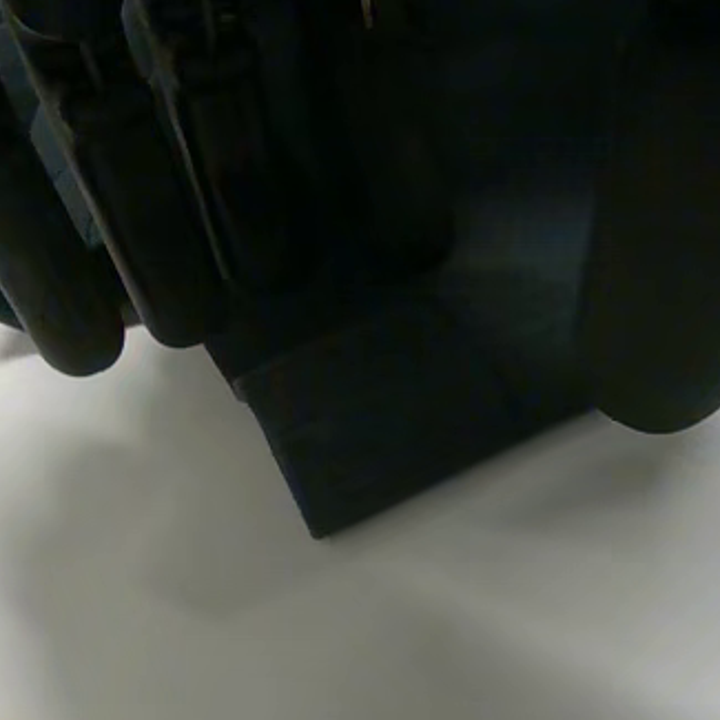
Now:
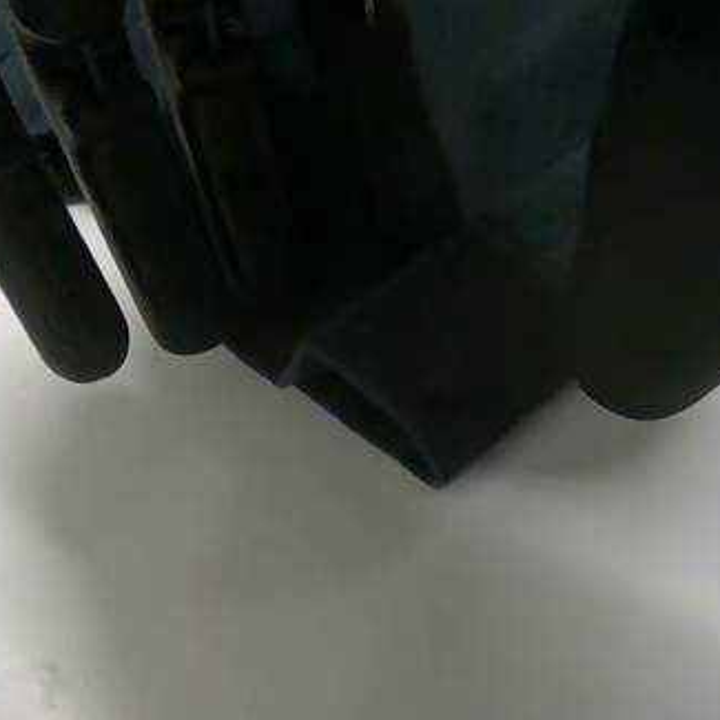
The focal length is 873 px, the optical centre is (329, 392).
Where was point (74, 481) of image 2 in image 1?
out of view
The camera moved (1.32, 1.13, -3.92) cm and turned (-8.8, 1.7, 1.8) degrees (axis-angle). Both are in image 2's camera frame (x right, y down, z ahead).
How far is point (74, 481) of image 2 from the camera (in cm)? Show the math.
In image 1: out of view, so can't triangulate
Depth by eye ≈ 15.8 cm
